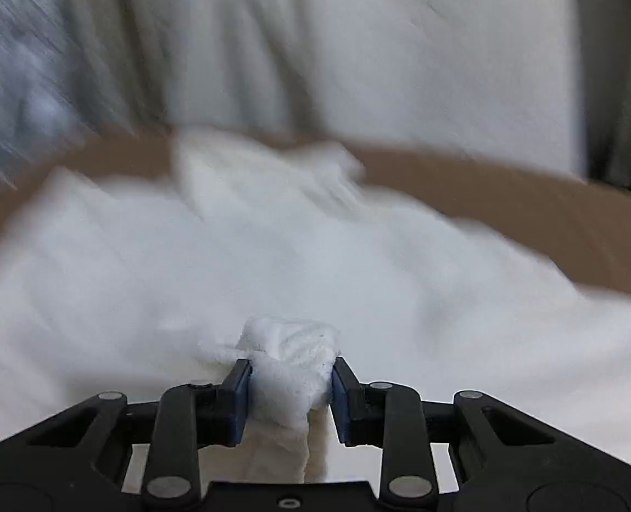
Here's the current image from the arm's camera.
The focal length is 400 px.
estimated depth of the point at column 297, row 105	0.727m.
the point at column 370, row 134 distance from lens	0.669m.
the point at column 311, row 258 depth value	0.339m.
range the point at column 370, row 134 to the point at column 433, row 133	0.109m.
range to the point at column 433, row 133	0.665m.
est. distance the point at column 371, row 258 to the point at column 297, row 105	0.492m.
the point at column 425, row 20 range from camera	0.593m.
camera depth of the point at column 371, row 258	0.332m.
